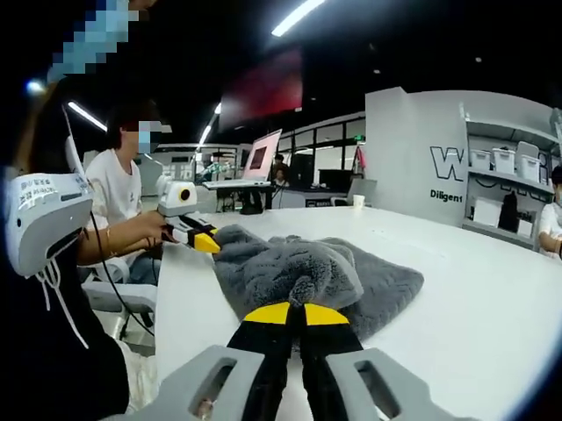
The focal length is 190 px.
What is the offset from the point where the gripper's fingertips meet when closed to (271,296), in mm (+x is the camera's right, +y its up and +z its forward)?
(-27, -9, 15)

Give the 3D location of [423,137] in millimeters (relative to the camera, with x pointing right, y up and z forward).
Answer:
(2000, 1236, 2053)

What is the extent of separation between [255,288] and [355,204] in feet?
3.431

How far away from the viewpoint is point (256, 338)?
0.220 ft

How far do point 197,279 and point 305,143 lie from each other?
5.349m

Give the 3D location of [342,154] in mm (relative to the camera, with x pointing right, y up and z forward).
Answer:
(1211, 1501, 4012)

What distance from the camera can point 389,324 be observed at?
0.552 ft

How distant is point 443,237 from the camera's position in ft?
1.763

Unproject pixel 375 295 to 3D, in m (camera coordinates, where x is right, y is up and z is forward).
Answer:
(0.109, -0.098, 0.207)

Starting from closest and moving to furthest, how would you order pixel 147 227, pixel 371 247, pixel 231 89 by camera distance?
1. pixel 147 227
2. pixel 371 247
3. pixel 231 89

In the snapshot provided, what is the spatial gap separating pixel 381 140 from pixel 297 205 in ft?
5.656

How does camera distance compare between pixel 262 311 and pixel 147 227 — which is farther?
pixel 147 227

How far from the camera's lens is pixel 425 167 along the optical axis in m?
2.131

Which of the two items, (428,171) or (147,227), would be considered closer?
(147,227)

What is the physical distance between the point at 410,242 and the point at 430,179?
2.429 m

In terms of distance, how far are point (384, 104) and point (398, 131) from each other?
21.03 inches

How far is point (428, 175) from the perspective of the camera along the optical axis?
2.110 meters

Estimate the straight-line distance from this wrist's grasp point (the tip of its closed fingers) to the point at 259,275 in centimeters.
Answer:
4.9

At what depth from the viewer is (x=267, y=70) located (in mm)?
673

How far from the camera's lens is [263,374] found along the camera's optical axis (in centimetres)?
4.6

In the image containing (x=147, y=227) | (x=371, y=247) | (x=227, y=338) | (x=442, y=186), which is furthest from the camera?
(x=442, y=186)

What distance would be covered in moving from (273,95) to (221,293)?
31.04 inches

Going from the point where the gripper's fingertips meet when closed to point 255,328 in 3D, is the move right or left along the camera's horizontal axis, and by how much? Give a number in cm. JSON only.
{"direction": "left", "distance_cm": 2.8}

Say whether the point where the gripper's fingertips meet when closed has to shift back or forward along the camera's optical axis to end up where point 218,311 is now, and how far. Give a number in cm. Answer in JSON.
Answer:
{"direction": "forward", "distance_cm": 5.8}

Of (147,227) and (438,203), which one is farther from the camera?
(438,203)

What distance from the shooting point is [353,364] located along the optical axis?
48 millimetres

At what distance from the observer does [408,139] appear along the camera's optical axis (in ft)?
7.188
